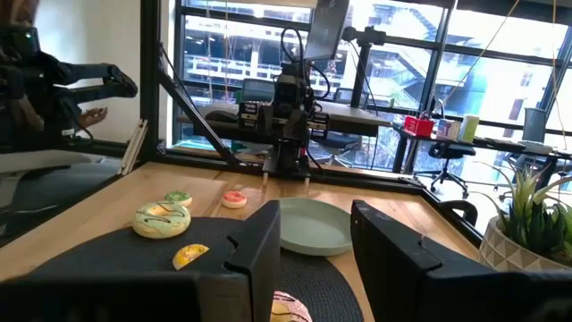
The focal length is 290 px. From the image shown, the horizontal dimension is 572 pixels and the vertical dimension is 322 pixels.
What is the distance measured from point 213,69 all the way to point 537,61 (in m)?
3.54

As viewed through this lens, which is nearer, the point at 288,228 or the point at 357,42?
the point at 288,228

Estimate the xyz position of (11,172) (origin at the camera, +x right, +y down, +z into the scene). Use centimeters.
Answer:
(-51.8, 1.9, 53.2)

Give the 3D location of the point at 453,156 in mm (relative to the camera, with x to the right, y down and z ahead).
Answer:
(1523, -46, 2692)

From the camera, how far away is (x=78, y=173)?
1.983 ft

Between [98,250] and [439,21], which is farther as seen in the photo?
[439,21]

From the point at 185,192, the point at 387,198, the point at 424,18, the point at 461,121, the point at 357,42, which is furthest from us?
the point at 424,18

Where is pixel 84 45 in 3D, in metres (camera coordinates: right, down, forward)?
(-1.692, -0.957, 2.353)

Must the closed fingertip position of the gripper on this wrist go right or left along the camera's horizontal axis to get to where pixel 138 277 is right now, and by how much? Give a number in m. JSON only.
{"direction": "left", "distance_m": 0.029}

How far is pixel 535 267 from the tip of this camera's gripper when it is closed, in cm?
28.5

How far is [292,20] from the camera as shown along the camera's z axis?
2995 millimetres

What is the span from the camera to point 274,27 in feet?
9.92

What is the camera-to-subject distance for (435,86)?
323.4cm

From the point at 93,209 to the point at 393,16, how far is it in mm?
3365

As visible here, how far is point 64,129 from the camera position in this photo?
711 mm

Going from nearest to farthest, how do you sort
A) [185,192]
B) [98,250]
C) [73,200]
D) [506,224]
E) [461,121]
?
[506,224]
[98,250]
[73,200]
[185,192]
[461,121]

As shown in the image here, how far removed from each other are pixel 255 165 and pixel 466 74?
329.3 cm

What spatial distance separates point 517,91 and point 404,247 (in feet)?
13.53

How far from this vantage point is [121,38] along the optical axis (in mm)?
2501

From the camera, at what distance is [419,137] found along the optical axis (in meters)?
2.22

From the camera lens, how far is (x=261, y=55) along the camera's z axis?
3107 mm

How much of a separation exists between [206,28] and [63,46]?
1308mm

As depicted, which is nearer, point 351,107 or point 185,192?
point 185,192

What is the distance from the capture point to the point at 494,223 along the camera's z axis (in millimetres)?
319

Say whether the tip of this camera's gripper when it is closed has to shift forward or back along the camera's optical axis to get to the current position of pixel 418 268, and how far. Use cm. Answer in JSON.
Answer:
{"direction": "back", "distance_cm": 5.0}

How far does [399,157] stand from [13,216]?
262.2 centimetres

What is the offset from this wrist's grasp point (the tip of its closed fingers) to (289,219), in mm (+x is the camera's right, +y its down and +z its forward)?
(-13, 87, 420)
